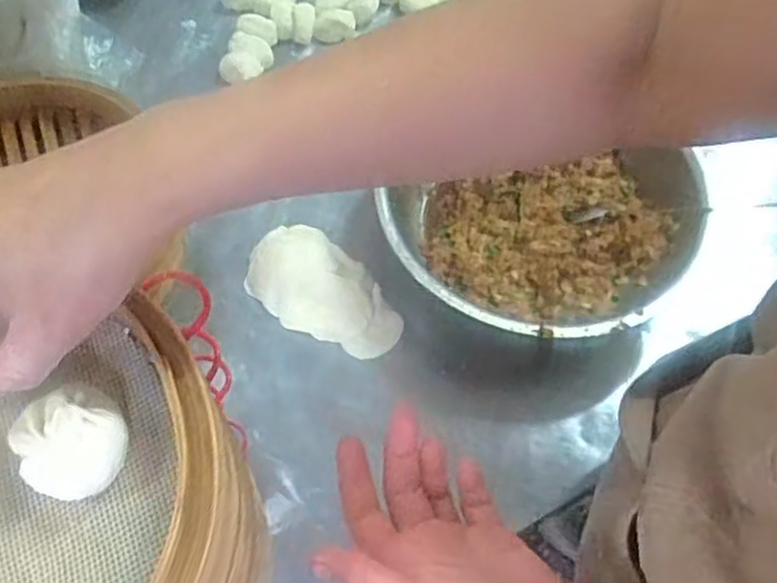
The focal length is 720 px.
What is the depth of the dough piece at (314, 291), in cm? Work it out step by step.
Edges: (258, 241), (390, 350)
True size ≈ 15.3 cm
Apparent size = √((390 - 258)² + (350 - 241)²) = 171 px
Depth = focal length × true size / apparent size = 720 × 15.3 / 171 = 64.4 cm
